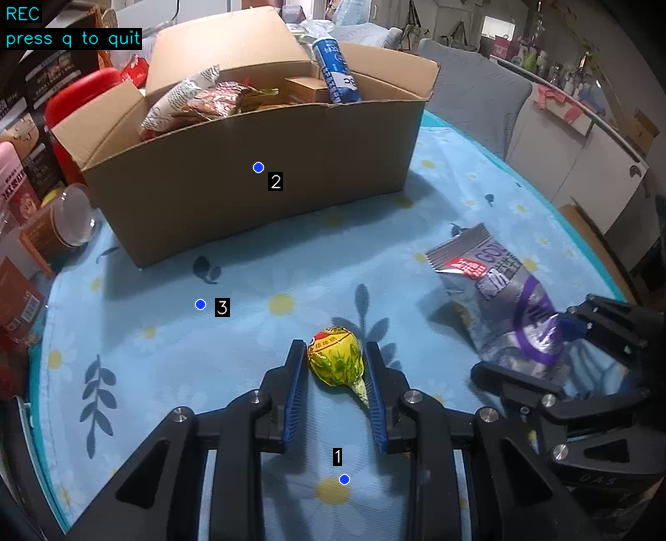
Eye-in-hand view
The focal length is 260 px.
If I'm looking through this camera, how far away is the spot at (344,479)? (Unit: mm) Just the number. 93
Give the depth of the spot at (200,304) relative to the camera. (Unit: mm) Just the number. 139
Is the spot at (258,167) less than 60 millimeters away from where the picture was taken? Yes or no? no
